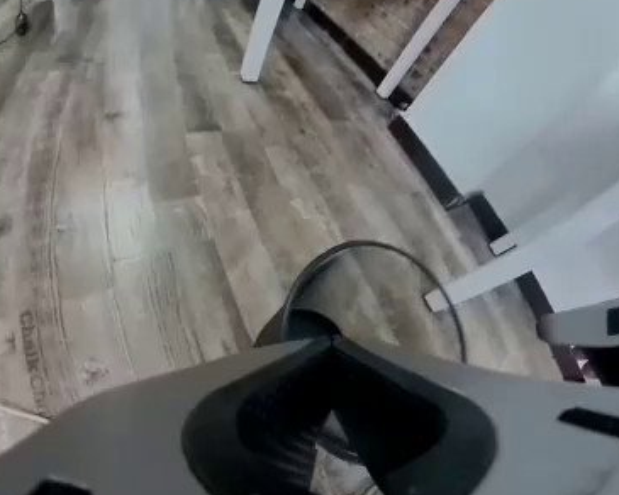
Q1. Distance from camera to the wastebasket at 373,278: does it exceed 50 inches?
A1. No.

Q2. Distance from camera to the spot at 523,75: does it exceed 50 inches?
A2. No.

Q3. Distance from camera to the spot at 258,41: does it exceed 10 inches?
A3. Yes.

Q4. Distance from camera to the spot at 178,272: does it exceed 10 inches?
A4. Yes.

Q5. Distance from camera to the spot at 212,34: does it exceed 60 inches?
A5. No.

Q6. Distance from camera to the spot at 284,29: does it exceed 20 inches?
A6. Yes.

